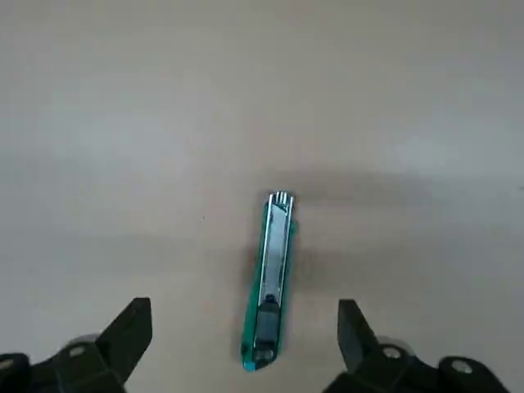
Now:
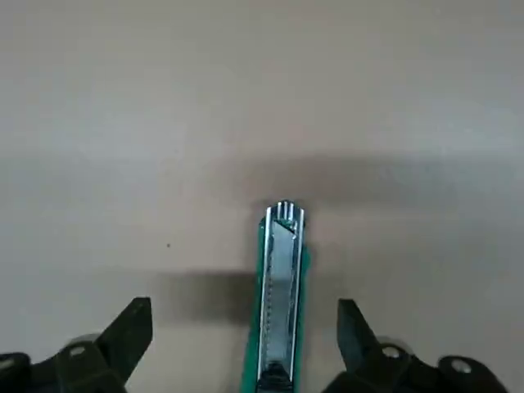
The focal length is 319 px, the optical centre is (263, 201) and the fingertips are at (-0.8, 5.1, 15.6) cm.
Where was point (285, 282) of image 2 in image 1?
[278, 250]
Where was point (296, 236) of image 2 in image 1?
[287, 214]
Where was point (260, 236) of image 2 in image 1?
[264, 215]
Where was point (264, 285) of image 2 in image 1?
[265, 254]
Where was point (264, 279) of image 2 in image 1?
[265, 249]
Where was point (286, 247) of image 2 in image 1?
[280, 223]
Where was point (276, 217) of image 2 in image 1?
[275, 202]
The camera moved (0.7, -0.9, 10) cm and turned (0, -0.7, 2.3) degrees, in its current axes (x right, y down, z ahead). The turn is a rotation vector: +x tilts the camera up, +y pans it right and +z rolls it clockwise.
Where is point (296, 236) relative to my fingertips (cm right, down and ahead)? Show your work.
Match in image 1: (287, 214)
Lens distortion: small
Corrected for the turn = (287, 214) rotated by (0, 0.7, -2.3) degrees = (291, 213)
Disparity in y = 213 − 236 = -23 px
Pixels from centre = 213 − 201 = 12 px
Depth = (focal length × move down − pixels from centre × move ahead) ÷ disparity = (319 × (-0.9) − 12 × 10) ÷ (-23) = (-287.1 − 120) ÷ (-23) = -407.1 ÷ (-23) = 17.7 cm
Right of the camera = (x − centre x) × depth ÷ focal length = (296 − 263) × 17.7 ÷ 319 = 1.8 cm
Down from the camera = (y − centre y) × depth ÷ focal length = (236 − 201) × 17.7 ÷ 319 = 1.9 cm
Offset = (right, down, depth) − fingertips = (1.8, 1.9, 17.7) − (-0.8, 5.1, 15.6) = (2.6, -3.2, 2.1) cm
Between the fingers? no
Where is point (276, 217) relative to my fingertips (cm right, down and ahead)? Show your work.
Match in image 1: (275, 202)
Lens distortion: small
Corrected for the turn = (275, 202) rotated by (0, 0.7, -2.3) degrees = (279, 201)
Disparity in y = 201 − 217 = -16 px
Pixels from centre = 201 − 201 = 0 px
Depth = (focal length × move down − pixels from centre × move ahead) ÷ disparity = (319 × (-0.9) − 0 × 10) ÷ (-16) = (-287.1 − 0) ÷ (-16) = -287.1 ÷ (-16) = 17.9 cm
Right of the camera = (x − centre x) × depth ÷ focal length = (276 − 263) × 17.9 ÷ 319 = 0.7 cm
Down from the camera = (y − centre y) × depth ÷ focal length = (217 − 201) × 17.9 ÷ 319 = 0.9 cm
Offset = (right, down, depth) − fingertips = (0.7, 0.9, 17.9) − (-0.8, 5.1, 15.6) = (1.5, -4.2, 2.3) cm
Between the fingers? no
